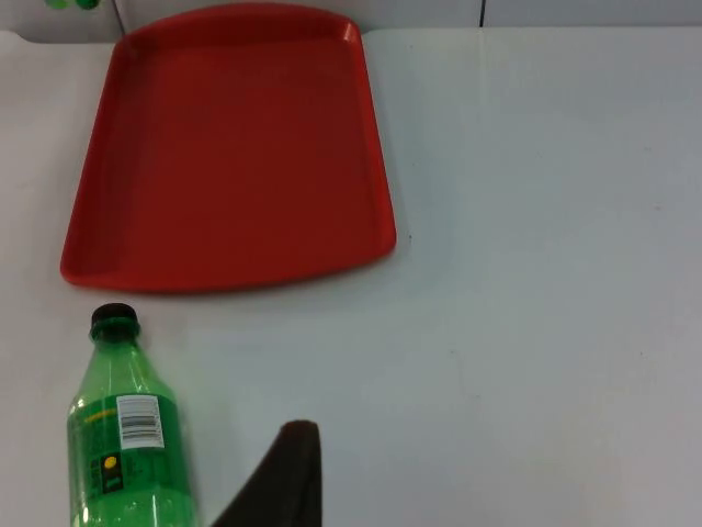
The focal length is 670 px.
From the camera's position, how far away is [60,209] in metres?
0.57

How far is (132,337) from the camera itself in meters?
0.45

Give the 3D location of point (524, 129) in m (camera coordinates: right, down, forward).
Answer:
(0.160, -0.141, 0.614)

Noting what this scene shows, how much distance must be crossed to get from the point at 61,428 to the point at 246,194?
237 millimetres

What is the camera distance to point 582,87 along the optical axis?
0.65 meters

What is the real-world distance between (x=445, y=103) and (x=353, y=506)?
40.3 centimetres

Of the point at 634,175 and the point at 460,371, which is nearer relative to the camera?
the point at 460,371

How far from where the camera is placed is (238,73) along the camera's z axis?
689mm

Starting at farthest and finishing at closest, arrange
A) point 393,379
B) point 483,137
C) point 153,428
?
point 483,137, point 393,379, point 153,428

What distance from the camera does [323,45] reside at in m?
0.71

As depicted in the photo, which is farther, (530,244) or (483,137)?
(483,137)

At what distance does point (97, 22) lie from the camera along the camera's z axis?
756mm

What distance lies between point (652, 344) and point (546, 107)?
272 mm

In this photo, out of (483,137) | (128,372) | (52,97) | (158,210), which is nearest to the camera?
(128,372)

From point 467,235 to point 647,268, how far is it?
0.13 metres

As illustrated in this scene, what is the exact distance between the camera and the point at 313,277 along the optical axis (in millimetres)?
509

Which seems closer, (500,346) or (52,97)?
(500,346)

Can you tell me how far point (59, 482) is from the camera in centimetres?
41.2

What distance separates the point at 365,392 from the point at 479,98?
343 millimetres

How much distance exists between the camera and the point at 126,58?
2.301 ft

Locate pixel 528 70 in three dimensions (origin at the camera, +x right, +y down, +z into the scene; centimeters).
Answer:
(17.8, -21.2, 67.3)

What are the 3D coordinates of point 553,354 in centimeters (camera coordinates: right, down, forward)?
(13.8, 4.8, 45.5)

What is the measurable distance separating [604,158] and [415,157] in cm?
16.3
